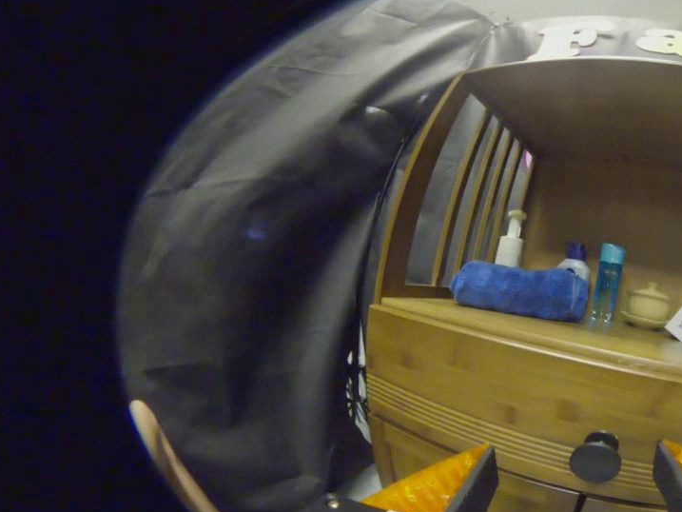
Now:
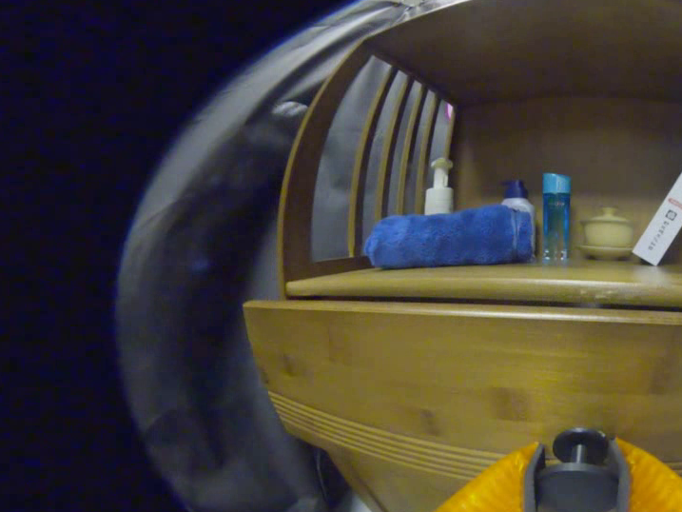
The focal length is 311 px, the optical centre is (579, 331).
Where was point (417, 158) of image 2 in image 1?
[498, 203]
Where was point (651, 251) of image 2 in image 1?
[680, 329]
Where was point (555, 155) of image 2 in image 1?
[614, 219]
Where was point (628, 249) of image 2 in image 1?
[662, 323]
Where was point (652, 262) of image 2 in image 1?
[680, 338]
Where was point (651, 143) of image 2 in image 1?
out of view
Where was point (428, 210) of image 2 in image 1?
[502, 257]
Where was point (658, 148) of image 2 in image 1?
out of view
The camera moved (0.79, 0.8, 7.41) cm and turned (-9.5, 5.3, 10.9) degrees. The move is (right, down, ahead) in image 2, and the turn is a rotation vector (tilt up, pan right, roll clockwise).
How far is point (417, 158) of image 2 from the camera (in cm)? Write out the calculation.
In image 1: (498, 203)
Lens distortion: too large to triangulate
Depth by eye ≈ 35.1 cm
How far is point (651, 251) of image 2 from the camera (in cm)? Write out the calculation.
In image 1: (680, 329)
Lens distortion: too large to triangulate
Depth by eye ≈ 33.8 cm
